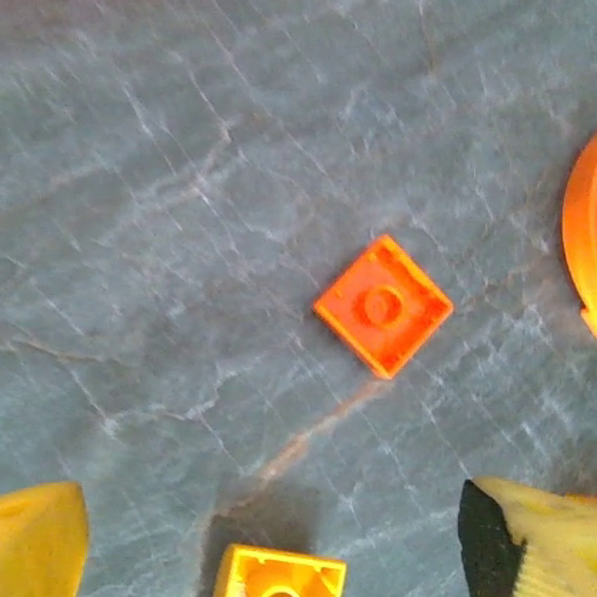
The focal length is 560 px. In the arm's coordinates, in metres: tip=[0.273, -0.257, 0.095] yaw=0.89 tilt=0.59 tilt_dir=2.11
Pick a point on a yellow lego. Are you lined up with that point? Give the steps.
Yellow lego: at (272, 596)
Where the gripper would land: (212, 439)
Gap right in the image ≈ 0.014 m
Gap up in the image ≈ -0.041 m
Image right, in the arm's axes = (cos(yaw), sin(yaw)) = (cos(0.89), sin(0.89)) = (0.629, 0.777)
Image up, in the arm's axes = (-sin(yaw), cos(yaw)) = (-0.777, 0.629)
Move = gap right × image right + gap up × image up = 0.014 × (0.629, 0.777) + (-0.041) × (-0.777, 0.629) = (0.041, -0.015) m
Goal = tip + move = (0.273, -0.257) + (0.041, -0.015) = (0.314, -0.272) m
Length of the move = √(0.041² + (-0.015)²) = 0.044 m
Lined up (within 0.02 m)? 0.044 ≥ 0.02, so no
